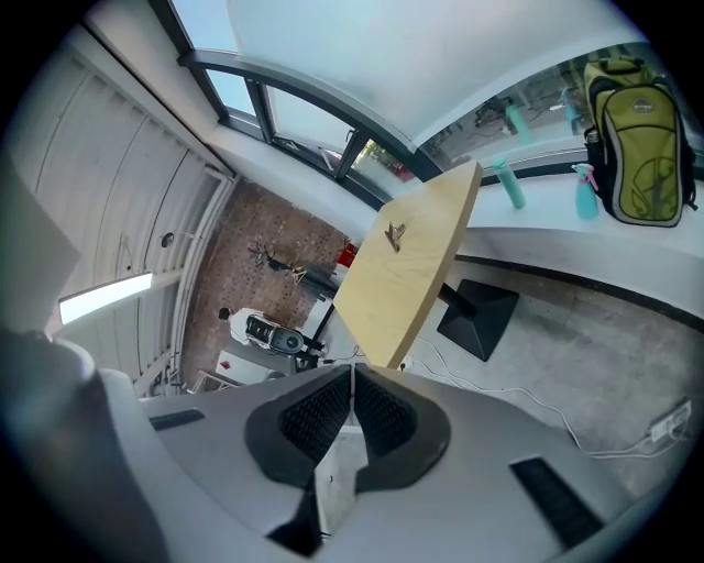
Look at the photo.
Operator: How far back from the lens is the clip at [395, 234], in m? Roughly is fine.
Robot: 0.56 m
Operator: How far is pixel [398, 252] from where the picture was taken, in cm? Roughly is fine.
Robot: 52 cm
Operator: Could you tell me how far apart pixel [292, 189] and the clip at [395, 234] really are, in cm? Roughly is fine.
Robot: 180 cm
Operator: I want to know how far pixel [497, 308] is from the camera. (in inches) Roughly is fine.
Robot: 30 in
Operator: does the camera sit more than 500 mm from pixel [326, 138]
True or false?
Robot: True
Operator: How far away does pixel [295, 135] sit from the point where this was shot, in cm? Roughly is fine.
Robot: 132 cm
